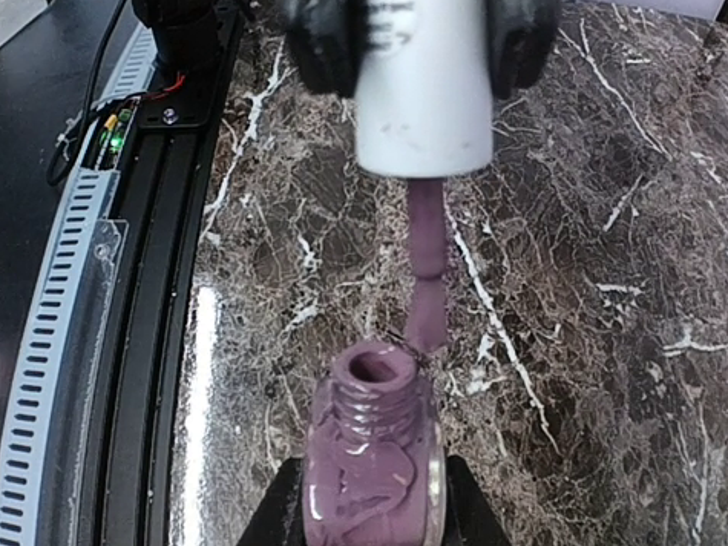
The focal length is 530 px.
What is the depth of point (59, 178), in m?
0.383
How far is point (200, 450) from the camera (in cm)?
28.9
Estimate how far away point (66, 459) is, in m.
0.272
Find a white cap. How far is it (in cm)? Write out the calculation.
Position in the image: (423, 100)
Edges: (368, 34), (485, 34)
Span in pixels = 485 - 368 = 117 px
Real span ~ 1.2 cm
Depth = focal length * real span / span in pixels = 530 * 1.2 / 117 = 5.4 cm
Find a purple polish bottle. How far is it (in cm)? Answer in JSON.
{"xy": [376, 465], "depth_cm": 6.9}
